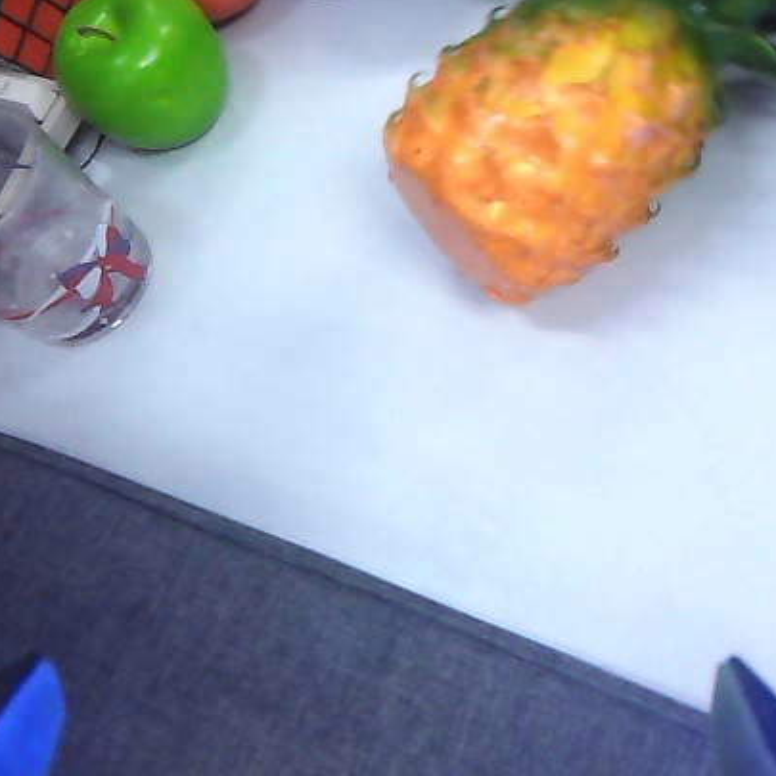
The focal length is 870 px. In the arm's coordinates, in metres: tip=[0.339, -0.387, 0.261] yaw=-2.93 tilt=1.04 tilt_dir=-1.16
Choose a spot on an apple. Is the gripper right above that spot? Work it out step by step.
Apple: pixel (144, 60)
Going straight down, the gripper lands at: (645, 758)
Error right in the image ≈ -0.202 m
Error up in the image ≈ 0.291 m
Image right, in the arm's axes = (cos(yaw), sin(yaw)) = (cos(-2.93), sin(-2.93)) = (-0.978, -0.210)
Image up, in the arm's axes = (-sin(yaw), cos(yaw)) = (0.210, -0.978)
Move = error right × image right + error up × image up = -0.202 × (-0.978, -0.210) + 0.291 × (0.210, -0.978) = (0.259, -0.242) m
Goal = tip + move = (0.339, -0.387) + (0.259, -0.242) = (0.598, -0.629) m
Length of the move = √(0.259² + (-0.242)²) = 0.354 m
Lined up (within 0.02 m)? 0.354 ≥ 0.02, so no
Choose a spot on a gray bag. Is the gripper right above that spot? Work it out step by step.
Gray bag: pixel (221, 642)
Going straight down, the gripper lands at: (645, 758)
Error right in the image ≈ -0.148 m
Error up in the image ≈ 0.037 m
Image right, in the arm's axes = (cos(yaw), sin(yaw)) = (cos(-2.93), sin(-2.93)) = (-0.978, -0.210)
Image up, in the arm's axes = (-sin(yaw), cos(yaw)) = (0.210, -0.978)
Move = error right × image right + error up × image up = -0.148 × (-0.978, -0.210) + 0.037 × (0.210, -0.978) = (0.153, -0.005) m
Goal = tip + move = (0.339, -0.387) + (0.153, -0.005) = (0.492, -0.392) m
Length of the move = √(0.153² + (-0.005)²) = 0.153 m
Lined up (within 0.02 m)? 0.153 ≥ 0.02, so no
